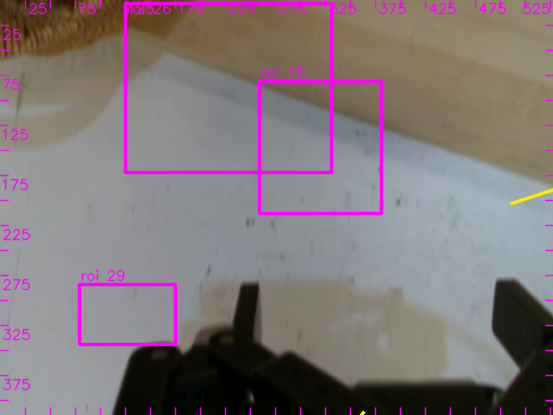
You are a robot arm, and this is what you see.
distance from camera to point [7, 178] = 33.9 cm.
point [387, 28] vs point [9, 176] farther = Point [9, 176].
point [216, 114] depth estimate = 31.4 cm.
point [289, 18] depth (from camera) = 30.0 cm.
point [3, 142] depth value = 34.1 cm.
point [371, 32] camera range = 29.1 cm.
